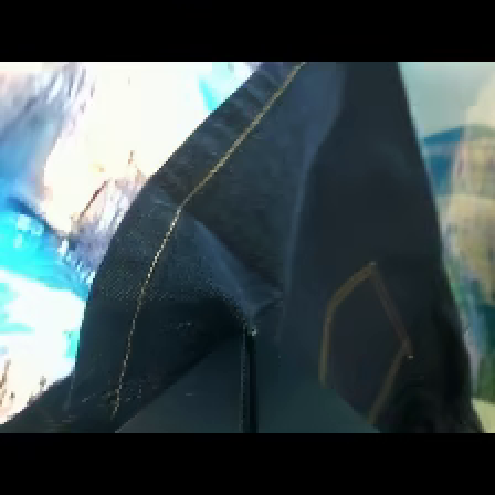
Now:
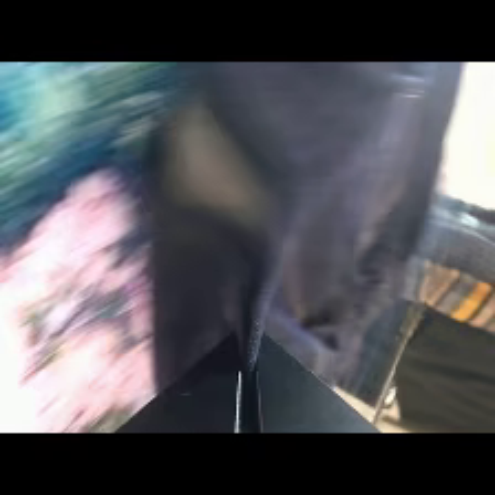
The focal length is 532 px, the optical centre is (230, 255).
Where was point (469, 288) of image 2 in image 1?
out of view
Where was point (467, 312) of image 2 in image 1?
out of view
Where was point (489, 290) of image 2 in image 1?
out of view
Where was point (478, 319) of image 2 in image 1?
out of view
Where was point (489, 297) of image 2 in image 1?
out of view
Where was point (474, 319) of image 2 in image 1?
out of view
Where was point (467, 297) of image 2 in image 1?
out of view
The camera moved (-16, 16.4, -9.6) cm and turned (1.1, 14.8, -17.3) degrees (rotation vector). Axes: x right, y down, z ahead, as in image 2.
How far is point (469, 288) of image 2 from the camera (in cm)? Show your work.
In image 1: out of view, so can't triangulate
Depth ≈ 121.1 cm
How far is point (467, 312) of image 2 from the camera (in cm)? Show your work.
In image 1: out of view, so can't triangulate
Depth ≈ 121.2 cm
